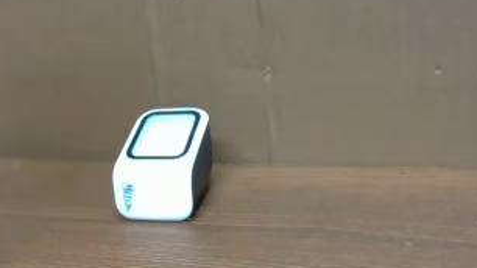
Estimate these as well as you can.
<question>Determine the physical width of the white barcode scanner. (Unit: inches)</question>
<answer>4.2 inches</answer>
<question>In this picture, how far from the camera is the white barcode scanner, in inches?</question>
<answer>21.2 inches</answer>
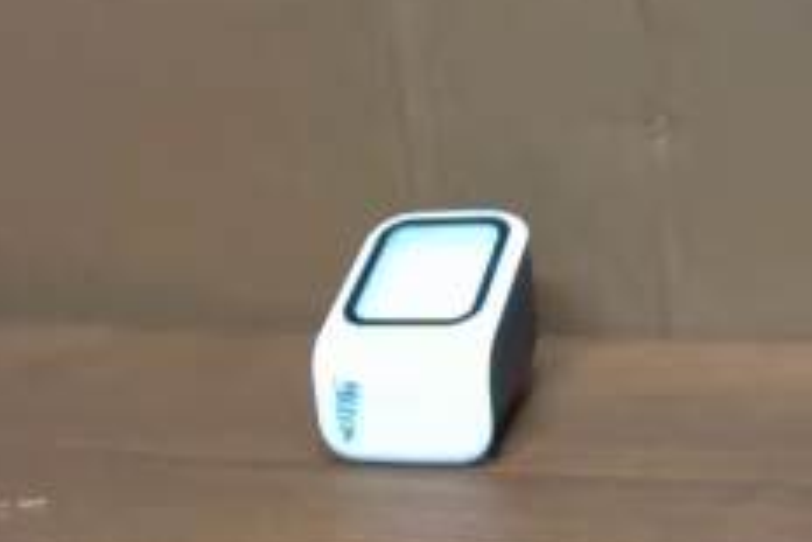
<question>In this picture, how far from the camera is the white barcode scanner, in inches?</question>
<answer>21.2 inches</answer>
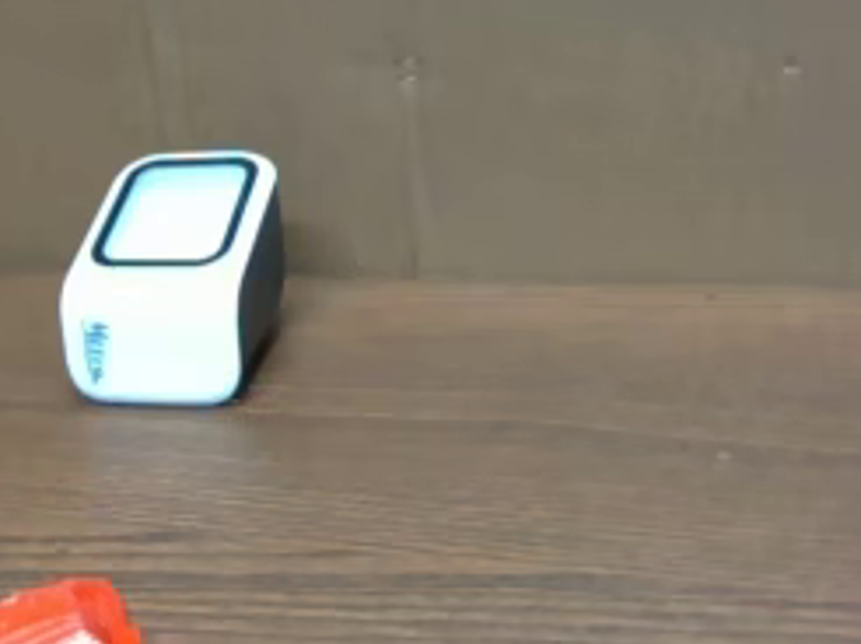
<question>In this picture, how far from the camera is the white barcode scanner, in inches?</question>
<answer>21.2 inches</answer>
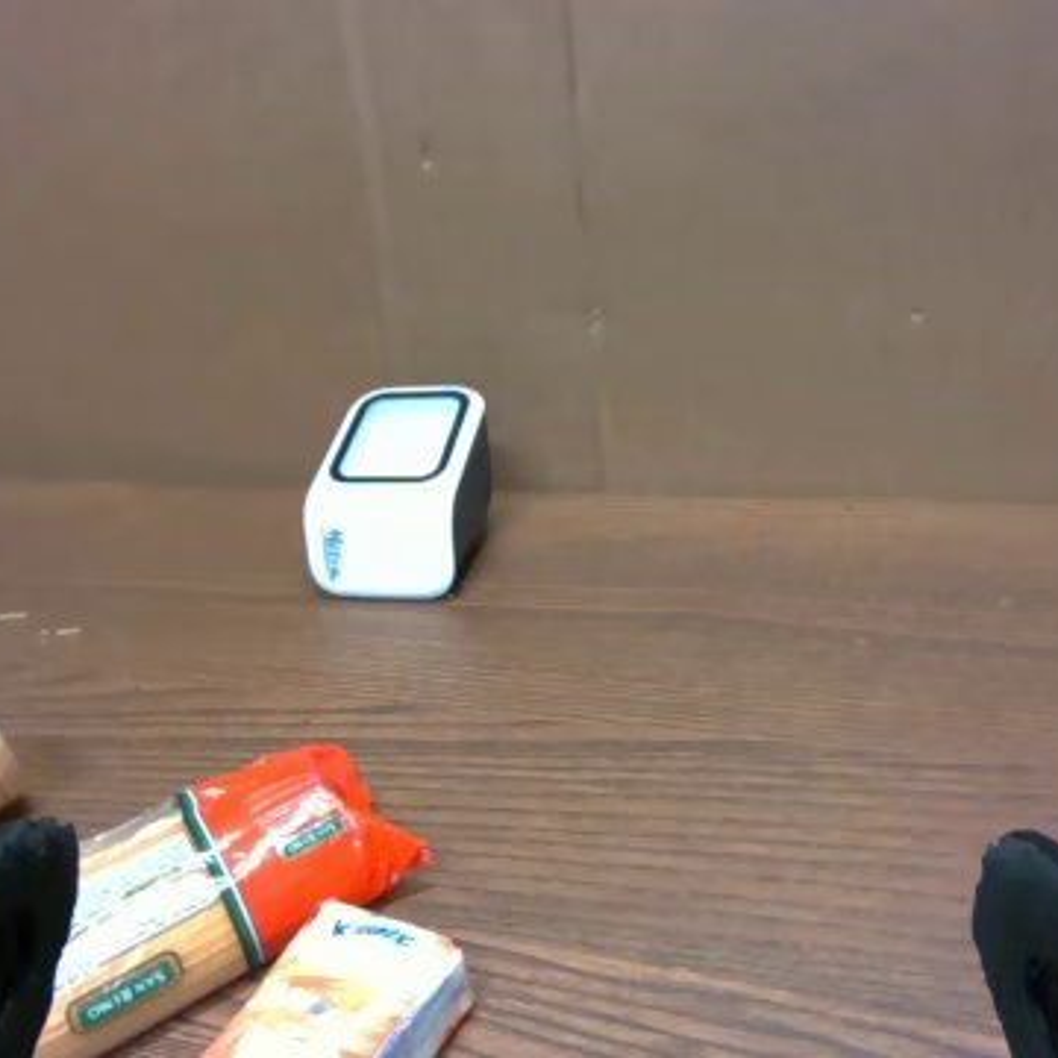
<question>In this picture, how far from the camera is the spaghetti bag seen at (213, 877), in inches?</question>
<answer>12.3 inches</answer>
